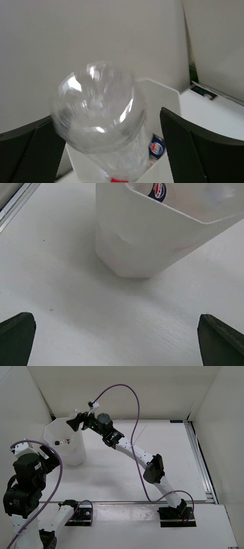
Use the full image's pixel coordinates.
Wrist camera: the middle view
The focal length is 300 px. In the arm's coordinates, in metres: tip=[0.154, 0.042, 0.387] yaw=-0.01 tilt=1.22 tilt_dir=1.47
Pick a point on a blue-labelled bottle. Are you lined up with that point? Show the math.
Blue-labelled bottle: pixel (150, 184)
Going straight down, the gripper lands at: (67, 364)
Error right in the image: about 0.112 m
Error up in the image: about 0.291 m
Image right, in the arm's axes = (cos(yaw), sin(yaw)) = (cos(-0.01), sin(-0.01)) = (1.000, -0.010)
Image up, in the arm's axes = (-sin(yaw), cos(yaw)) = (0.010, 1.000)
Move = error right * image right + error up * image up = 0.112 * (1.000, -0.010) + 0.291 * (0.010, 1.000) = (0.115, 0.290) m
New position = tip + move = (0.154, 0.042) + (0.115, 0.290) = (0.269, 0.332) m
Distance to move = sqrt(0.115^2 + 0.290^2) = 0.312 m
Lined up (within 0.02 m)? 0.312 >= 0.02, so no
